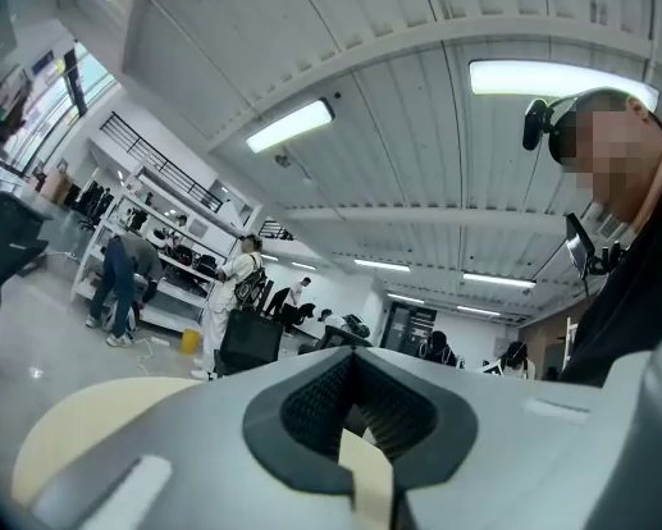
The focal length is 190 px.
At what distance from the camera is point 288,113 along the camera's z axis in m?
1.349

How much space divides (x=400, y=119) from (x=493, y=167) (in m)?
1.000

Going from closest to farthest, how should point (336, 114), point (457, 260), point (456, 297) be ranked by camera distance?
point (336, 114) → point (457, 260) → point (456, 297)

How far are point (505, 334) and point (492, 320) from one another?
572 mm

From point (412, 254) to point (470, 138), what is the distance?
8.795 ft

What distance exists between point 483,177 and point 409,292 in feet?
13.873

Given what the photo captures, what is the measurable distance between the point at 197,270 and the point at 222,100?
231.7 centimetres

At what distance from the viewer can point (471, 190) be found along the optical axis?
1.687 meters

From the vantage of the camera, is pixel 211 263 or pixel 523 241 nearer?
pixel 523 241

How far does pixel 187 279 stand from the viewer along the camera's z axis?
5.556m

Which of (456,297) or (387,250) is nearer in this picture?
(387,250)

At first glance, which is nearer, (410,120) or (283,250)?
(410,120)

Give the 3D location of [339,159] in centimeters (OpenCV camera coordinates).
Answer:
(8.9, -127.1, 212.8)

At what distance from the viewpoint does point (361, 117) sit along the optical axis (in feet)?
4.878

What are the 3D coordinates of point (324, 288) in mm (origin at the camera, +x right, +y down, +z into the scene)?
(-200, 724, 5891)

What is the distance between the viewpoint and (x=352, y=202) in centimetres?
290.0

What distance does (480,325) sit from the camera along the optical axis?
451.1 centimetres

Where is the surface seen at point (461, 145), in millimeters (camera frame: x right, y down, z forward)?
(1147, -1065, 1302)

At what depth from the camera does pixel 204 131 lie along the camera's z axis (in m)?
2.367

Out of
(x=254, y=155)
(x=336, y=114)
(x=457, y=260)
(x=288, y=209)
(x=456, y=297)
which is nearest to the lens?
(x=336, y=114)

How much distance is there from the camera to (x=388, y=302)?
5653 mm

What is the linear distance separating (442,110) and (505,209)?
140.2cm

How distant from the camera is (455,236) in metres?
2.577
